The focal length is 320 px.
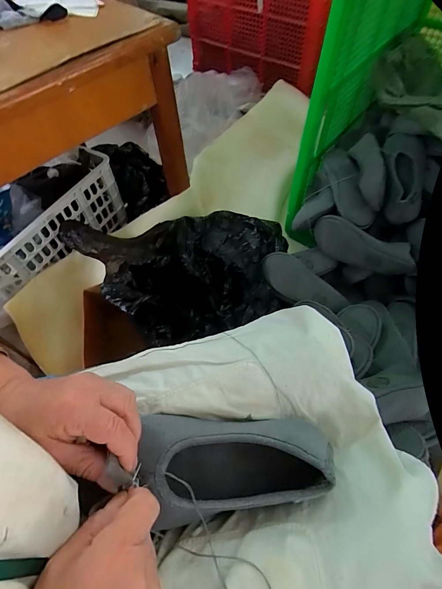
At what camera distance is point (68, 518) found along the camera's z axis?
0.231m

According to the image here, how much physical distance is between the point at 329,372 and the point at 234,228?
0.536 m

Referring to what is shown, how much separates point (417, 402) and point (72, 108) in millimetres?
699

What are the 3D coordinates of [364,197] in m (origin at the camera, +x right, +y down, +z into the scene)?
(0.339, -0.230, 0.750)

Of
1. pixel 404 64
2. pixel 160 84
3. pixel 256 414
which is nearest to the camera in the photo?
pixel 256 414

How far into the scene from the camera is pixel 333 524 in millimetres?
277

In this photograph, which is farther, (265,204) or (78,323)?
(265,204)

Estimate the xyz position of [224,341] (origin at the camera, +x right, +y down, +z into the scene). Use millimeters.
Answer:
(5, 57, 388)

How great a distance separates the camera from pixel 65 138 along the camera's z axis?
1.718 ft

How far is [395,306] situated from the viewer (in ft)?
2.550

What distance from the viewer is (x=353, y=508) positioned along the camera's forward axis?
0.282 m

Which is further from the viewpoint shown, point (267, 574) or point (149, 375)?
point (149, 375)

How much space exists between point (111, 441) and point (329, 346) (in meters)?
0.250

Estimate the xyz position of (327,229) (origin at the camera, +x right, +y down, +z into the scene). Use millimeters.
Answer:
(253, -156, 755)

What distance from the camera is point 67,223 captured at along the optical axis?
74.6 centimetres

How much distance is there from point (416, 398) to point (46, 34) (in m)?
0.853

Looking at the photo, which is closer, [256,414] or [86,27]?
[256,414]

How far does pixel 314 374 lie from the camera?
1.150 ft

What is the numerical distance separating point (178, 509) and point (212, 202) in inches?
36.85

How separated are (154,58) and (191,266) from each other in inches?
14.98

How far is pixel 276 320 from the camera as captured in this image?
1.381ft

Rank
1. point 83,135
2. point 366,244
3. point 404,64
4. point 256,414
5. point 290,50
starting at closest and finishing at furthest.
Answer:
point 256,414, point 83,135, point 366,244, point 404,64, point 290,50

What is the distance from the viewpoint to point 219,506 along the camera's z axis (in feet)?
0.925
